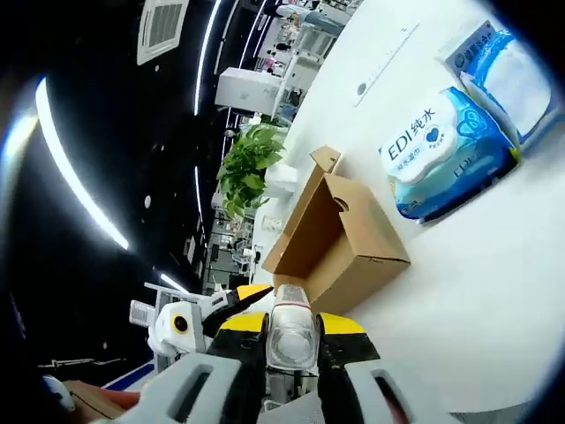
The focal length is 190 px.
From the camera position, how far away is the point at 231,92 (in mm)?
4008

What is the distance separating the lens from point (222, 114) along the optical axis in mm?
4751

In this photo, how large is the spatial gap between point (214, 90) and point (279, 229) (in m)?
5.365

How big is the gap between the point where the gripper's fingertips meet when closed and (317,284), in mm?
295

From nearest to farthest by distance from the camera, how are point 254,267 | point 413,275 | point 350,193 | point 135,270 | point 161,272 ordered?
point 413,275, point 350,193, point 254,267, point 135,270, point 161,272

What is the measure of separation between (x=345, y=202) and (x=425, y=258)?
0.395ft

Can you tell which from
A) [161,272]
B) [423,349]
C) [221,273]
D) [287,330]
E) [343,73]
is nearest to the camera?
[287,330]

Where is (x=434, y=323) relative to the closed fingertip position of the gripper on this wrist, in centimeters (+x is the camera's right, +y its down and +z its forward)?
(14.0, 4.7, 0.8)

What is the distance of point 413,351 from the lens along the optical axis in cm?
14.7

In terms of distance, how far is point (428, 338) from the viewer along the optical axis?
5.33 inches

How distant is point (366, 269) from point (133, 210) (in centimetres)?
334.5

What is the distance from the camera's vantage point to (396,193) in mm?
171

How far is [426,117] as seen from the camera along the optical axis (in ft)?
0.380

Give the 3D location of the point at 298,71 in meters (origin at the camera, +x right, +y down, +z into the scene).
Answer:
(0.089, -2.442, 2.170)

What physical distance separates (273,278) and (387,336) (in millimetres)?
302

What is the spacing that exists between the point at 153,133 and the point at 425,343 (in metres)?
3.698

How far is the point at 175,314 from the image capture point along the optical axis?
0.617ft

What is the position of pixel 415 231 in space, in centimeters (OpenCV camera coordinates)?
(15.1, 0.5, 19.5)

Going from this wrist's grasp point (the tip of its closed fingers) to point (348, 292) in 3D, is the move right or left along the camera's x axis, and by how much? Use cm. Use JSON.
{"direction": "right", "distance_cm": 5.9}

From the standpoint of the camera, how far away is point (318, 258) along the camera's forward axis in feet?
1.370

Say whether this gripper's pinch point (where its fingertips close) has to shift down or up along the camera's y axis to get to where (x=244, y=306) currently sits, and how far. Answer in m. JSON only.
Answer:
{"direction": "down", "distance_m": 0.051}

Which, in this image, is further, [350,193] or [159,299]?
[159,299]

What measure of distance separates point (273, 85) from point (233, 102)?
125.7 centimetres

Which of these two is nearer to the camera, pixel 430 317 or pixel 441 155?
pixel 441 155

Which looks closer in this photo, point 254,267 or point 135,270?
point 254,267

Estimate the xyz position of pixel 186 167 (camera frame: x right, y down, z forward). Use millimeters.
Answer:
(-2547, -1439, 3772)

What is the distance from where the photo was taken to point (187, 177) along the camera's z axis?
3935mm
